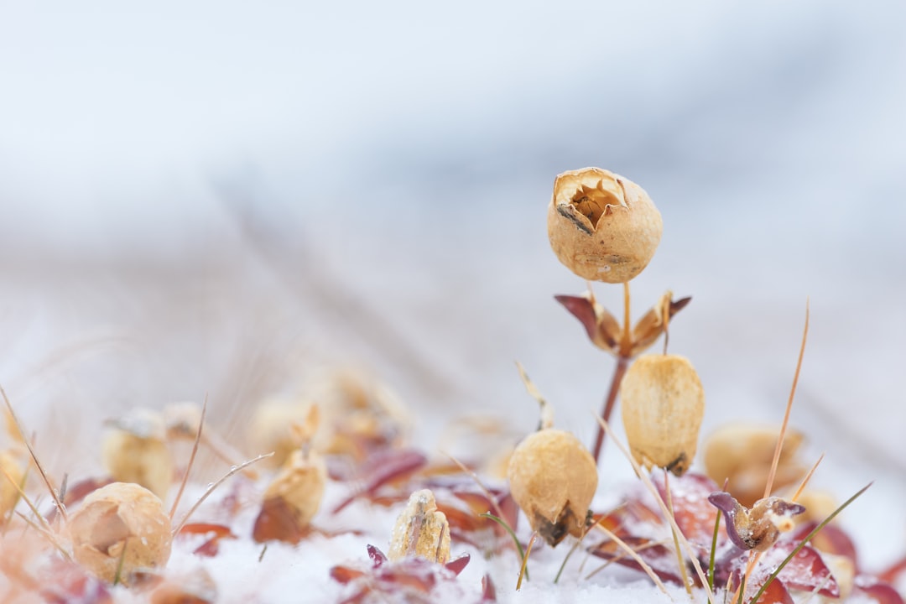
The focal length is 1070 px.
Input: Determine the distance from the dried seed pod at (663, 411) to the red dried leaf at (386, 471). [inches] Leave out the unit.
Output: 2.2
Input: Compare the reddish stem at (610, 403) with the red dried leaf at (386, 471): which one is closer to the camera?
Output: reddish stem
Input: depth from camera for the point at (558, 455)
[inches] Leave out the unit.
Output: 4.9
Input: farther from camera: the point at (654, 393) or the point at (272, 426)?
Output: point at (272, 426)
